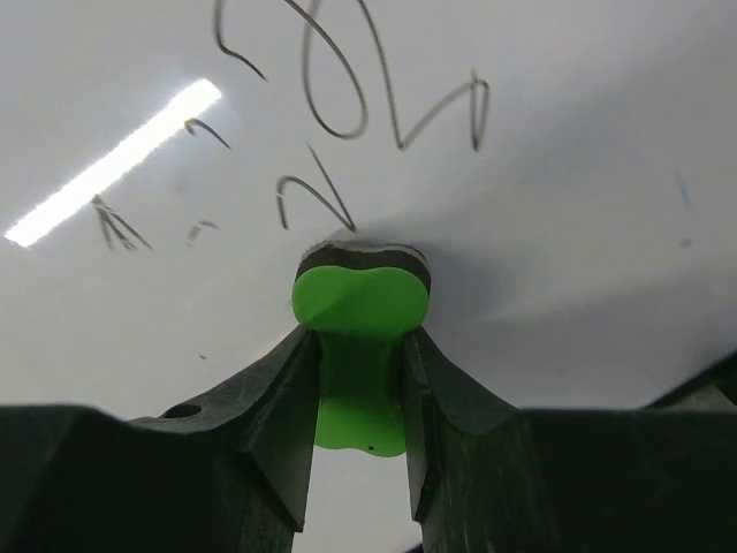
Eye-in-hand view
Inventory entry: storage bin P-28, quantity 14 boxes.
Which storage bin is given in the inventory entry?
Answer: The storage bin given is P-28.
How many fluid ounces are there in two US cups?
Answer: 16 US fluid ounces
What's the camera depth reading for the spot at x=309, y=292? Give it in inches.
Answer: Approx. 4.7 inches.
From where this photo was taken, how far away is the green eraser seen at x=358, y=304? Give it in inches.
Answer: Approx. 4.7 inches.
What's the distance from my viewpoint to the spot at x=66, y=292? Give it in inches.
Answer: Approx. 6.7 inches.
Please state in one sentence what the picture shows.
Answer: The picture shows a dark two-fingered gripper holding a green eraser against a white, glossy surface that bears dark handwritten marks.
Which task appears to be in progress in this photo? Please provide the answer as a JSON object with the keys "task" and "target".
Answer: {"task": "wiping with an eraser", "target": "dark handwritten marks on a white surface"}
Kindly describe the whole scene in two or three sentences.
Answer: Two dark gripper fingers enter from the bottom of the view and hold a green eraser with a dark pad against a shiny white surface resembling a whiteboard. Dark, looping pen strokes and a few smaller, partial marks are visible above and to the left of the eraser. A bright streak of reflected light crosses the left side, and soft shadows fall towards the right.
